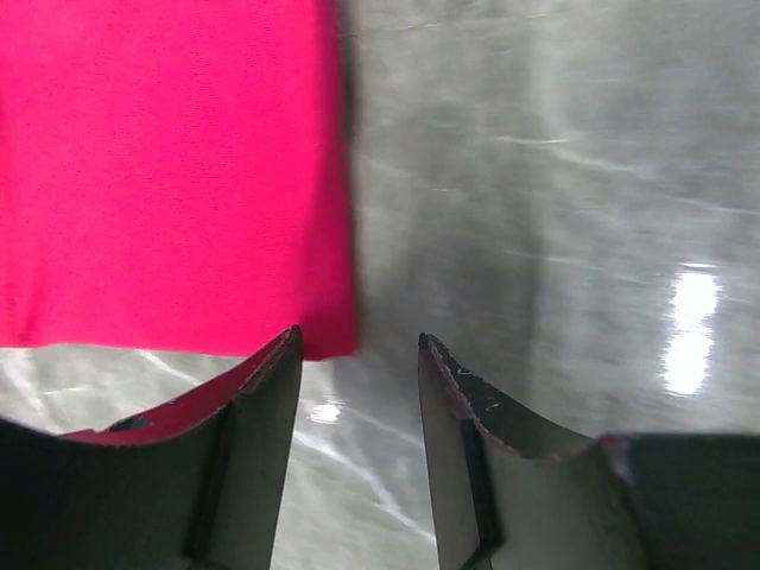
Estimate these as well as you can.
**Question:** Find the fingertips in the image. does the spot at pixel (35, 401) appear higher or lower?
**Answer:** Lower.

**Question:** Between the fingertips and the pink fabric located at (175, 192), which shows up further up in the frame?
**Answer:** The pink fabric located at (175, 192).

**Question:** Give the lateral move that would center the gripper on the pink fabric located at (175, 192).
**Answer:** Left: 7.0 cm.

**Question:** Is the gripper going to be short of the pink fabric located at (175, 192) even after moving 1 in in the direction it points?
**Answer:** Yep.

